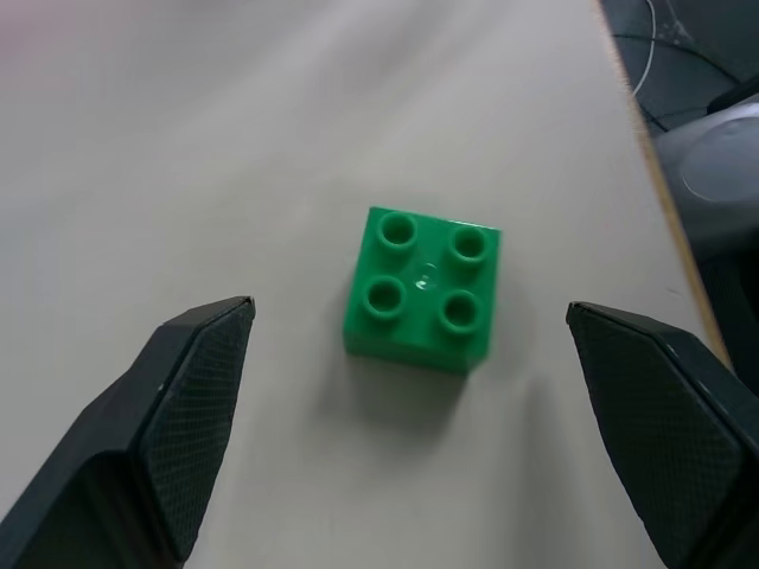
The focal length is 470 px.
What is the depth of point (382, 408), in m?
0.117
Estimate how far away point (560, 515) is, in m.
0.105
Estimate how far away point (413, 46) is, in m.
0.167
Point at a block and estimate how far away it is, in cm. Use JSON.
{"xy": [422, 291], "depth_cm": 10.6}
